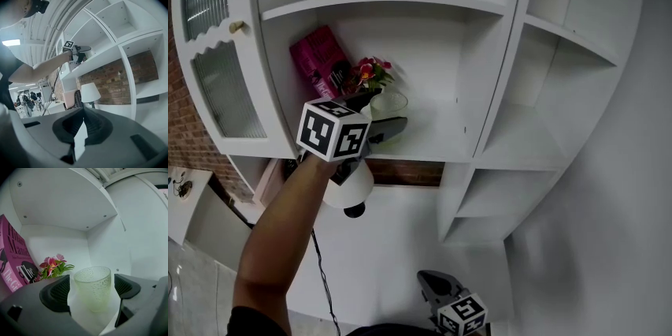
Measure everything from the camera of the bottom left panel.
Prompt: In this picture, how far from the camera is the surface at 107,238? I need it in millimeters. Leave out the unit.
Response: 231

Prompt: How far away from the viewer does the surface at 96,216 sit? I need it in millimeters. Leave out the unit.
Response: 196

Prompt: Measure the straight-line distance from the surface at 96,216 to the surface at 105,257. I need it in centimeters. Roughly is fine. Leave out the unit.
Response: 21

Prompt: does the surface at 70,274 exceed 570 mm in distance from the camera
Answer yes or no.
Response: No

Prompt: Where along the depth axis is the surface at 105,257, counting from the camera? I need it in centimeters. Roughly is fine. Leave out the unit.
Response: 25

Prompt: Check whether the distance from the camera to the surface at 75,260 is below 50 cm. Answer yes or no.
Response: Yes

